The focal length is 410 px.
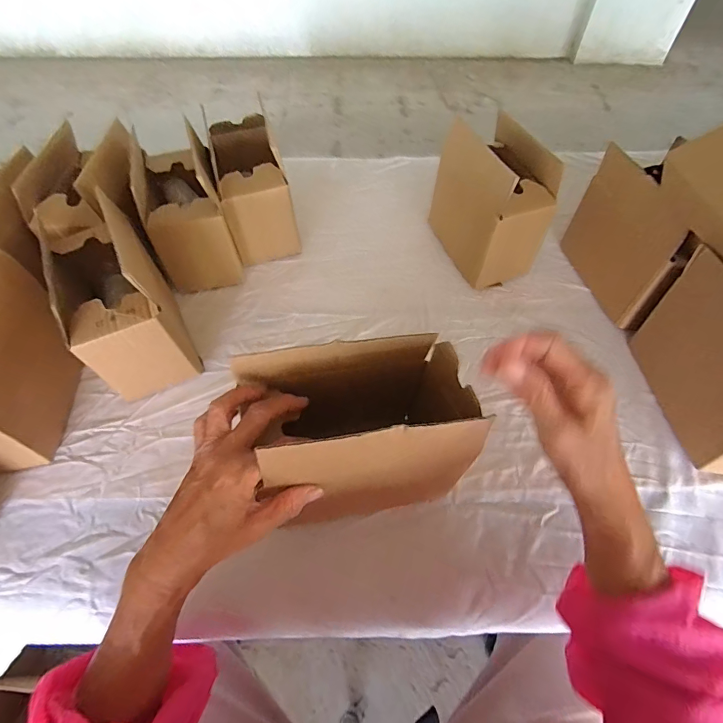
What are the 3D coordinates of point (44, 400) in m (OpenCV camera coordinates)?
(-0.338, 0.041, 0.432)

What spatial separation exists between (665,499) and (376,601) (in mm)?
312

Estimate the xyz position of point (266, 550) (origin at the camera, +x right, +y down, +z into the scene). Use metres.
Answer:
(-0.089, 0.176, 0.377)

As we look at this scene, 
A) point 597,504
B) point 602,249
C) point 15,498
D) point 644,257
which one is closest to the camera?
point 597,504

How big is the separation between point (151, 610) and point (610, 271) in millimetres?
615

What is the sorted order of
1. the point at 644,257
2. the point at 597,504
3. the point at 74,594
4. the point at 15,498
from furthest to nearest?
the point at 644,257
the point at 15,498
the point at 74,594
the point at 597,504

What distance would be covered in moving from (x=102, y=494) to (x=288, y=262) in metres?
0.382

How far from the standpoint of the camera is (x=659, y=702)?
0.786 ft

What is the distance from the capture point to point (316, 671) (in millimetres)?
868

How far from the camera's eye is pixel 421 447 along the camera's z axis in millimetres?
298

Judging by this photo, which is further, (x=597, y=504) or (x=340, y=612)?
(x=340, y=612)

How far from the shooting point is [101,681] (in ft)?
0.832

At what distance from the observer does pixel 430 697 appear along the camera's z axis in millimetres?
848

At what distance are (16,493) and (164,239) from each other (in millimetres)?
330

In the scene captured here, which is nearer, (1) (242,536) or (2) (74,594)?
(1) (242,536)

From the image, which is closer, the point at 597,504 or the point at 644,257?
the point at 597,504

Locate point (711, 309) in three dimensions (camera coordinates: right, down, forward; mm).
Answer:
(350, -52, 406)

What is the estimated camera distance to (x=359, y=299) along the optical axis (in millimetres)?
575

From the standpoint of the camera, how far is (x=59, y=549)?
0.393 metres

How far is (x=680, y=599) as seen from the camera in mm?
243

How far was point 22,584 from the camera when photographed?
0.378 metres

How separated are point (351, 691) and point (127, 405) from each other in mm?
775

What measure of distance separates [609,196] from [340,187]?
42.5 cm
